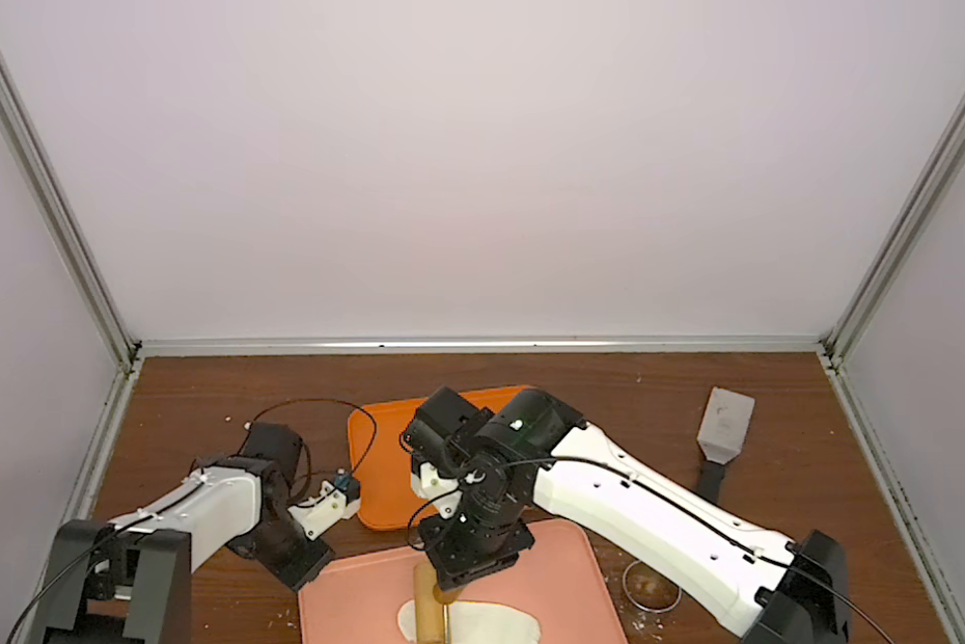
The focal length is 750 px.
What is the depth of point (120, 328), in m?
1.25
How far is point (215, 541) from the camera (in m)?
0.65
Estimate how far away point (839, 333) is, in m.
1.24
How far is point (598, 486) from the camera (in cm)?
55.2
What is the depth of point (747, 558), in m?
0.51
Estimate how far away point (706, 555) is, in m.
0.52
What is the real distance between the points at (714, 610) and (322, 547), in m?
0.48
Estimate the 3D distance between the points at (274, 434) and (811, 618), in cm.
55.5
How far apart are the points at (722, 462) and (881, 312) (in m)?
0.38
